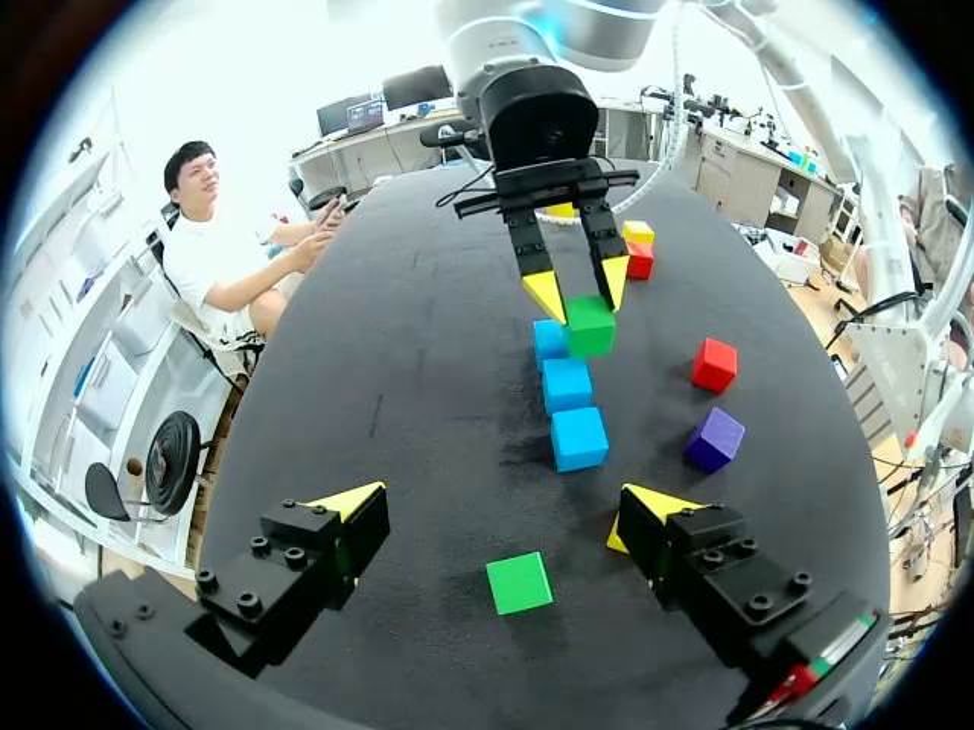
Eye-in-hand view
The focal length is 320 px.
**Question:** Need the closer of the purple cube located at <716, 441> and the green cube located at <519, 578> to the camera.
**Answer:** The green cube

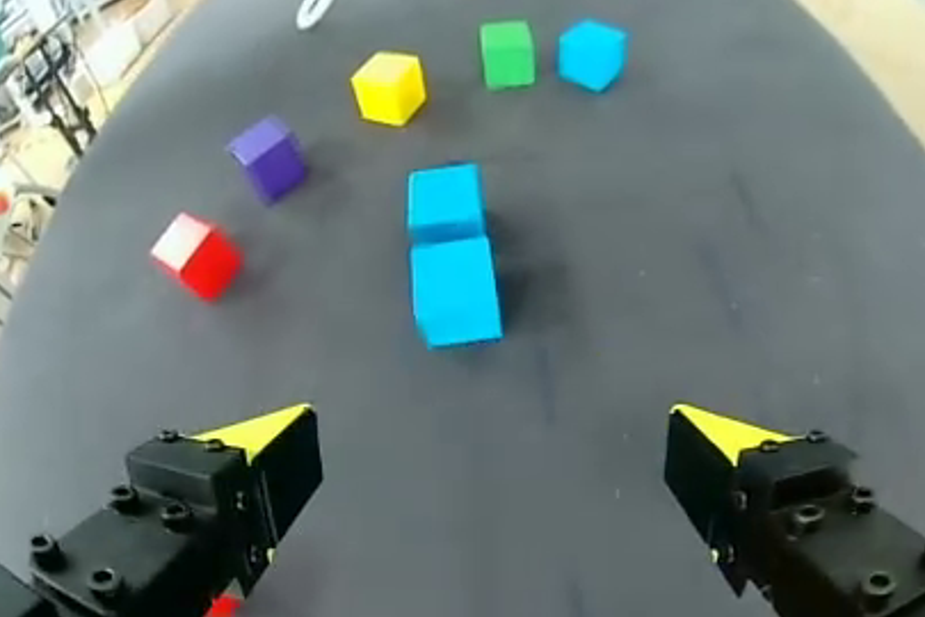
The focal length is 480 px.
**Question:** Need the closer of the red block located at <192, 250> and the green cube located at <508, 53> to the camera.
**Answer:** The red block

